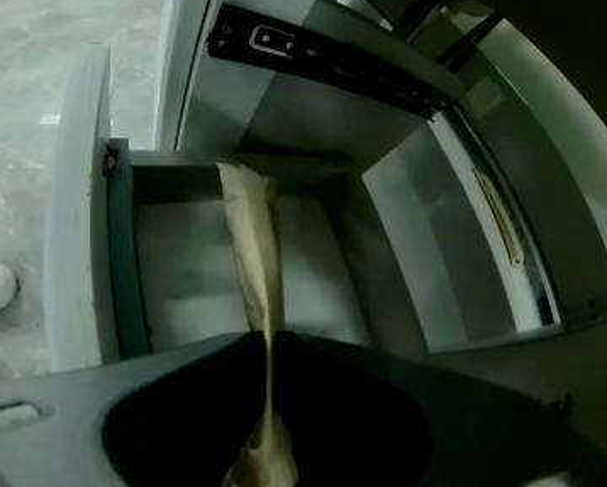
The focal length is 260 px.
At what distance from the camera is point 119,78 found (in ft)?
1.891

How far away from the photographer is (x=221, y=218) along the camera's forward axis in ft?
0.738

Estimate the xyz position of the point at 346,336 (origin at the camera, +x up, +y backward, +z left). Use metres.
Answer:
(-0.085, -0.233, -0.040)

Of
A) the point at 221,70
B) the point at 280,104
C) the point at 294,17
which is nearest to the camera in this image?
the point at 294,17

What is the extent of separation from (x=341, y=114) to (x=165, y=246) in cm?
18.4

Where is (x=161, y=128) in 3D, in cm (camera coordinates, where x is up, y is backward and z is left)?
(8.8, -16.7, 10.9)

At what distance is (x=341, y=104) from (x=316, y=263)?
0.144 meters

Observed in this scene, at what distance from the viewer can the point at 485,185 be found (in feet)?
1.506

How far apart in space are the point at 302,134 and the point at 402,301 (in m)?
0.163

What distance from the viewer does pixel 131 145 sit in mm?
548

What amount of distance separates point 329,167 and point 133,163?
0.172 m

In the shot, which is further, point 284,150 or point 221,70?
point 284,150

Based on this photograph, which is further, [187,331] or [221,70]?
[187,331]

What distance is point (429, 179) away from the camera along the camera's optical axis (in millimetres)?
495

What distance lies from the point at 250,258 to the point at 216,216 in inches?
4.63

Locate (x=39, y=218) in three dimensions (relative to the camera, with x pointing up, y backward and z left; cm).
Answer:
(3.6, -38.4, 56.3)

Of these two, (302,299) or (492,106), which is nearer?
(302,299)

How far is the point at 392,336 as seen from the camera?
218 mm

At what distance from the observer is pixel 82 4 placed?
0.563 m

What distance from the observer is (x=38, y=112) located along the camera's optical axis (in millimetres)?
418

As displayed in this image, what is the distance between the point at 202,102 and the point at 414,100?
174mm

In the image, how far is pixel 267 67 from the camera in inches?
4.98

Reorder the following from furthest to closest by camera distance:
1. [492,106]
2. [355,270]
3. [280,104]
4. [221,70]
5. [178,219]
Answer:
[492,106] → [355,270] → [178,219] → [280,104] → [221,70]
